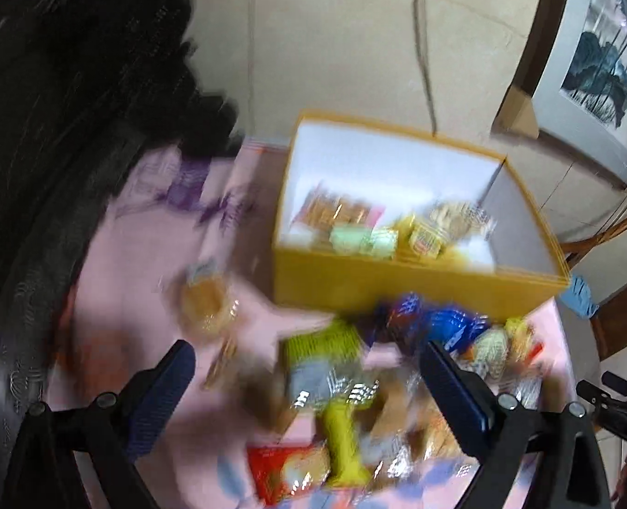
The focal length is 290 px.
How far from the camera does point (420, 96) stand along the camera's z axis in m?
0.43

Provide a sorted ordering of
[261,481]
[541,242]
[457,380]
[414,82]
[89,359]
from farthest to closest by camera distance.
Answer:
[414,82]
[541,242]
[89,359]
[261,481]
[457,380]

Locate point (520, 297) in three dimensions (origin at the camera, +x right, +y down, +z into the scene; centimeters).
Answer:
(22.7, 4.5, 24.7)

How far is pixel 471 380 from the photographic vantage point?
0.08 m

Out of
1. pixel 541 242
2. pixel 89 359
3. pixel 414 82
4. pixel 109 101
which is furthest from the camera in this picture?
pixel 414 82

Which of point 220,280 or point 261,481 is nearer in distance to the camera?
point 261,481

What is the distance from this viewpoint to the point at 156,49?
0.908ft

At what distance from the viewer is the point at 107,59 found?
255 millimetres

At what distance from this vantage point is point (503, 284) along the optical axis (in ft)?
0.73

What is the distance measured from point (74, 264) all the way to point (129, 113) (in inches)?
10.60

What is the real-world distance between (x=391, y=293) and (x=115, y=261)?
13.46 inches

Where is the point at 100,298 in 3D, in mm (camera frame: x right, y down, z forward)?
(-260, 52, 272)

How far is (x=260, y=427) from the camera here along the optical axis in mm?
232

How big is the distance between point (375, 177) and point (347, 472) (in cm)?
38.8

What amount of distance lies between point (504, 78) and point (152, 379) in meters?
0.63

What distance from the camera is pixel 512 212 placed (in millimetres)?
340

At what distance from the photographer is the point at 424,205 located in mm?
425

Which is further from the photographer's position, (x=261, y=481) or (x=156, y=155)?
(x=156, y=155)

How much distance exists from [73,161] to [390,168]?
1.490ft

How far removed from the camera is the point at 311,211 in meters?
0.37

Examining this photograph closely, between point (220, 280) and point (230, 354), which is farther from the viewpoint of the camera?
point (220, 280)

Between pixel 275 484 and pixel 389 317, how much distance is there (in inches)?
7.08

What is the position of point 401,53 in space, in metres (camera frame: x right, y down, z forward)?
(0.147, -0.332, 0.365)
